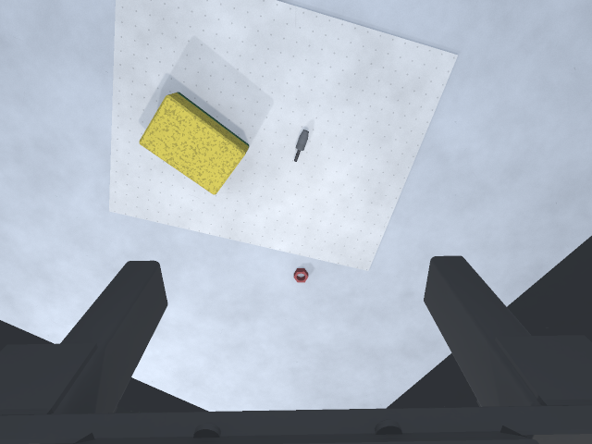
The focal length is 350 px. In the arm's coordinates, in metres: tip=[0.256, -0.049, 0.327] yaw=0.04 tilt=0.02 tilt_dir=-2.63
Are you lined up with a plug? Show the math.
Plug: at (302, 143)
Spot straight below the gripper: (298, 137)
Error right in the picture ~ 0.003 m
Error up in the picture ~ -0.005 m
Picture right, in the arm's axes = (cos(yaw), sin(yaw)) = (cos(0.04), sin(0.04)) = (0.999, 0.040)
Picture up, in the arm's axes = (-sin(yaw), cos(yaw)) = (-0.040, 0.999)
Move = error right * picture right + error up * picture up = 0.003 * (0.999, 0.040) + (-0.005) * (-0.040, 0.999) = (0.003, -0.005) m
New position = tip + move = (0.256, -0.049) + (0.003, -0.005) = (0.259, -0.054) m
Length of the move = sqrt(0.003**2 + (-0.005)**2) = 0.006 m
Lined up (within 0.02 m)? 0.006 < 0.02, so yes
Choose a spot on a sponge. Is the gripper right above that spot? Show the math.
Sponge: at (193, 142)
Spot straight below the gripper: (298, 137)
Error right in the picture ~ -0.101 m
Error up in the picture ~ 0.002 m
Picture right, in the arm's axes = (cos(yaw), sin(yaw)) = (cos(0.04), sin(0.04)) = (0.999, 0.040)
Picture up, in the arm's axes = (-sin(yaw), cos(yaw)) = (-0.040, 0.999)
Move = error right * picture right + error up * picture up = -0.101 * (0.999, 0.040) + 0.002 * (-0.040, 0.999) = (-0.101, -0.002) m
New position = tip + move = (0.256, -0.049) + (-0.101, -0.002) = (0.155, -0.051) m
Length of the move = sqrt((-0.101)**2 + (-0.002)**2) = 0.101 m
Lined up (within 0.02 m)? 0.101 >= 0.02, so no
